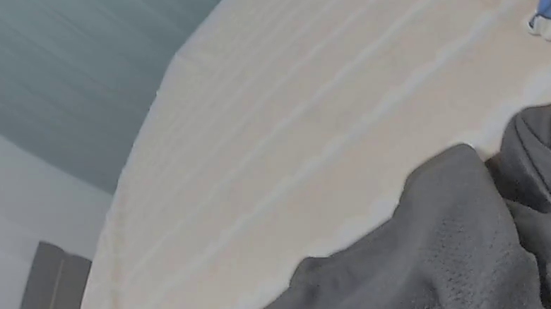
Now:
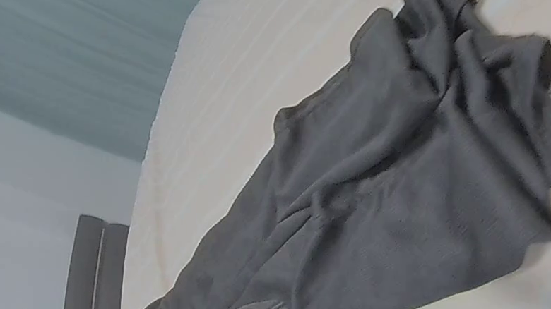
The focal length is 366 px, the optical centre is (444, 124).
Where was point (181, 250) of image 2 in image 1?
out of view
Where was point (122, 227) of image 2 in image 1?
[82, 266]
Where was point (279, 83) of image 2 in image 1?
[275, 198]
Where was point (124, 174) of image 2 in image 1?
[92, 207]
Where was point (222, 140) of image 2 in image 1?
[195, 246]
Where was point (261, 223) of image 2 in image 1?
out of view
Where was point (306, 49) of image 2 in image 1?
[312, 165]
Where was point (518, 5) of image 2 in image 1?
out of view
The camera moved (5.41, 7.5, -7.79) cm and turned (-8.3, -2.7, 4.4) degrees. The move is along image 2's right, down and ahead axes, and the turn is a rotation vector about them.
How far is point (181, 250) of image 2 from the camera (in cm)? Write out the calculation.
Same point in image 1: out of view, so can't triangulate
Depth by eye ~ 41.0 cm
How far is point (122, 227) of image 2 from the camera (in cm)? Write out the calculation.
Same point in image 1: (82, 266)
Lens distortion: too large to triangulate
Depth by eye ~ 166.2 cm
